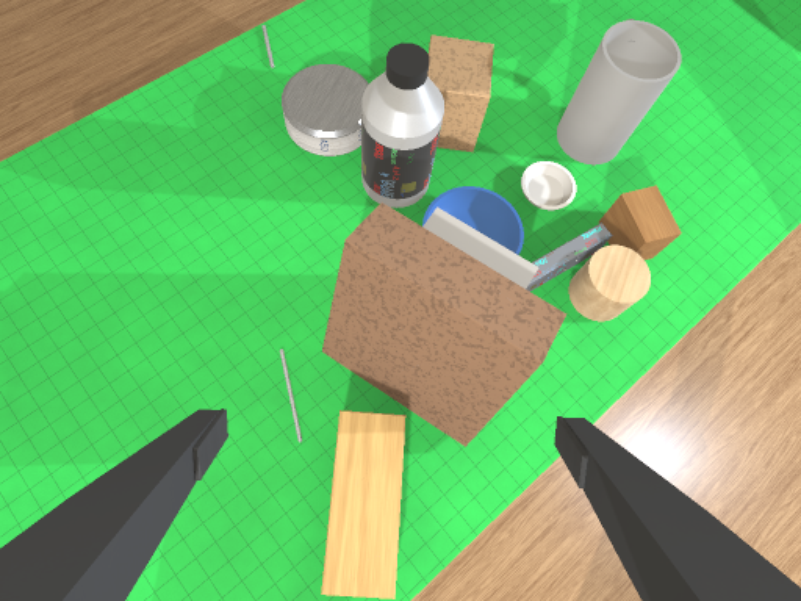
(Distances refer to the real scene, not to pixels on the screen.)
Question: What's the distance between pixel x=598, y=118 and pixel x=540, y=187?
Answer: About 7.7 cm

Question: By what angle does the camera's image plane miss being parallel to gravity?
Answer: About 69°

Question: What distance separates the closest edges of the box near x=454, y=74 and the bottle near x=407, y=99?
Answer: About 1.1 cm

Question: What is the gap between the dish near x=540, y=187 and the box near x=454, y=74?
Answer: About 5.3 cm

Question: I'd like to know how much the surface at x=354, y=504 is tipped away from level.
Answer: About 0°

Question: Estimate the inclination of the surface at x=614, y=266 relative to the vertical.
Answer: About 90°

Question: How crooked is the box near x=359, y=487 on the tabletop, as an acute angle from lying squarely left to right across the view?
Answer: About 86°

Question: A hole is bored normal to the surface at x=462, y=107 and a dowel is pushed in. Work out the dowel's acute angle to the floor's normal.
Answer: About 90°

